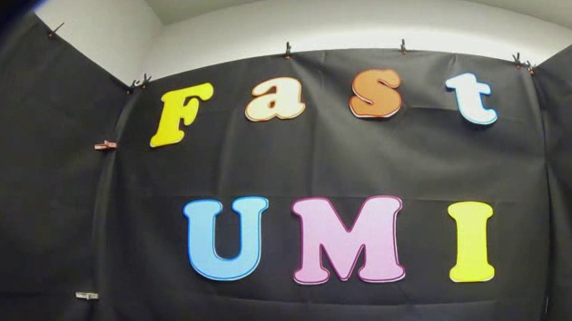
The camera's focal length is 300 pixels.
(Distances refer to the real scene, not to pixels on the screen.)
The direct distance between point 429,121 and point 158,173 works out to 110.0 cm.
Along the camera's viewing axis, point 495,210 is 80.5 cm out.
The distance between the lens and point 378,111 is 107.7 cm.
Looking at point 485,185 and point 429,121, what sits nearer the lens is point 485,185.
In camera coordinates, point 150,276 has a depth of 100.3 cm.
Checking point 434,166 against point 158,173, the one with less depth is point 434,166.
